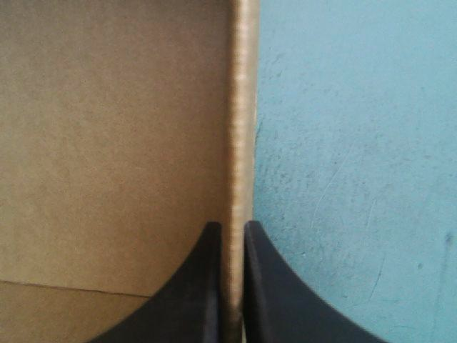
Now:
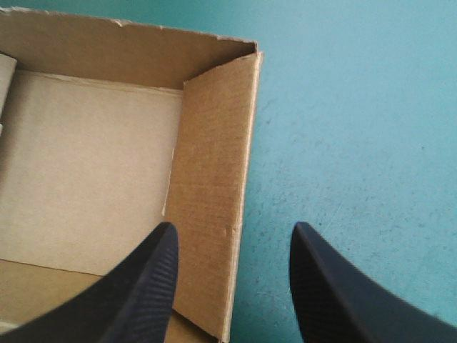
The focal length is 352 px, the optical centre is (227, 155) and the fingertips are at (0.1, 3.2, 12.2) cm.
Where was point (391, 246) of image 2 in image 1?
[402, 177]
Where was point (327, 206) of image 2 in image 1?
[340, 147]
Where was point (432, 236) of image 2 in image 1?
[438, 165]
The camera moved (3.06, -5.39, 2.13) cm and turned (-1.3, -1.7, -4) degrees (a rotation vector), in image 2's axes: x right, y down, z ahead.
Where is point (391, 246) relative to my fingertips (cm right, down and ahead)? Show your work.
In image 1: (402, 177)
Lens distortion: small
Corrected for the turn = (402, 177) rotated by (1.3, 1.7, 4) degrees = (413, 182)
Shift in y = 182 − 246 = -64 px
Pixels from centre = 182 − 155 = 27 px
Depth = (focal length × move down − pixels from centre × move ahead) ÷ shift = (352 × (-5.39) − 27 × 2.13) ÷ (-64) = (-1897.28 − 57.51) ÷ (-64) = -1954.79 ÷ (-64) = 30.5 cm
Right of the camera ≈ 14.1 cm
Down from the camera ≈ 7.8 cm
Offset = (right, down, depth) − fingertips = (14.1, 7.8, 30.5) − (0.1, 3.2, 12.2) = (14.0, 4.6, 18.3) cm
Between the fingers? no
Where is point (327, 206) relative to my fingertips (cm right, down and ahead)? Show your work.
In image 1: (340, 147)
Lens distortion: small
Corrected for the turn = (340, 147) rotated by (1.3, 1.7, 4) degrees = (352, 147)
Shift in y = 147 − 206 = -59 px
Pixels from centre = 147 − 155 = -8 px
Depth = (focal length × move down − pixels from centre × move ahead) ÷ shift = (352 × (-5.39) − (-8) × 2.13) ÷ (-59) = (-1897.28 − (-17.04)) ÷ (-59) = -1880.24 ÷ (-59) = 31.9 cm
Right of the camera = (x − centre x) × depth ÷ focal length = (327 − 227) × 31.9 ÷ 352 = 9.1 cm
Down from the camera = (y − centre y) × depth ÷ focal length = (206 − 155) × 31.9 ÷ 352 = 4.6 cm
Offset = (right, down, depth) − fingertips = (9.1, 4.6, 31.9) − (0.1, 3.2, 12.2) = (9.0, 1.4, 19.7) cm
Between the fingers? no
